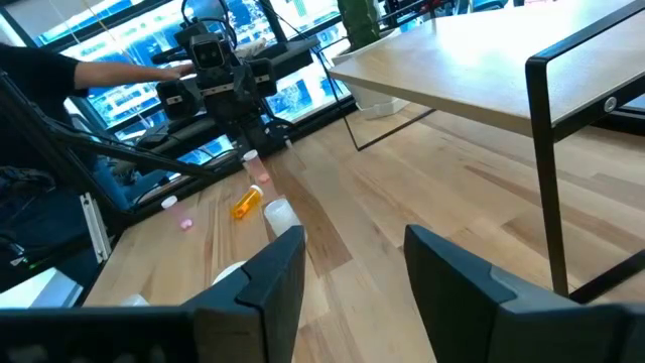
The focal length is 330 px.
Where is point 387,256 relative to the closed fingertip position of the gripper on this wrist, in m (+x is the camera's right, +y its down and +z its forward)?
(0.050, 0.059, 0.228)

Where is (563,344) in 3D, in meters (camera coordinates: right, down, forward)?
(0.032, 0.022, 0.045)

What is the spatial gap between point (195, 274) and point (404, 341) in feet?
1.020

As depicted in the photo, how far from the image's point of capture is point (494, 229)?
0.313 m

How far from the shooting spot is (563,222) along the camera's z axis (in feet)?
0.946

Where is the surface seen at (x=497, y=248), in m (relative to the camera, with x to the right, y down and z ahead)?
(0.151, 0.060, 0.293)

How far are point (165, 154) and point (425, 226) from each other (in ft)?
3.005

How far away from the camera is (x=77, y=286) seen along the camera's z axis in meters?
0.585

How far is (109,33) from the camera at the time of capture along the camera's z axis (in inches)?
116.36

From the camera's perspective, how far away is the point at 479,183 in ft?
1.236

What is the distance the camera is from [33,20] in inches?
109.03

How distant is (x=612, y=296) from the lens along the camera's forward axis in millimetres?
224

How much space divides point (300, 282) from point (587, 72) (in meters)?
0.205

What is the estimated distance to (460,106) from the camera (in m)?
0.220

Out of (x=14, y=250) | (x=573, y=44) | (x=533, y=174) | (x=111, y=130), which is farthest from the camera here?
(x=111, y=130)

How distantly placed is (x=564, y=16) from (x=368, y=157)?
0.313m

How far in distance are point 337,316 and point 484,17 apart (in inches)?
14.87

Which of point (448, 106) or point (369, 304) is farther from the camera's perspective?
point (369, 304)

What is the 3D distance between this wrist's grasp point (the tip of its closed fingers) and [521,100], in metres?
0.142

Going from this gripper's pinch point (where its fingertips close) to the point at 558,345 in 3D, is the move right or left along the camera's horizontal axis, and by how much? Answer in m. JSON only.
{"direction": "right", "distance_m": 0.022}

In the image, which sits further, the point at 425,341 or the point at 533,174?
the point at 533,174

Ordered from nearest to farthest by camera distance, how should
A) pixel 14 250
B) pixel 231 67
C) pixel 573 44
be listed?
pixel 573 44 → pixel 231 67 → pixel 14 250

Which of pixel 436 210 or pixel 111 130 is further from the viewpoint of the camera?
pixel 111 130

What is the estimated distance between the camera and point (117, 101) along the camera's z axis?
3.197m

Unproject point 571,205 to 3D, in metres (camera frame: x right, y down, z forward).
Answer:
(0.225, 0.022, 0.300)

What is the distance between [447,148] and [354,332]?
29.5cm

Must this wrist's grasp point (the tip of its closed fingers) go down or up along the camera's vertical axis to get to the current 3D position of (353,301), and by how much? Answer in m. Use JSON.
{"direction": "down", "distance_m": 0.095}
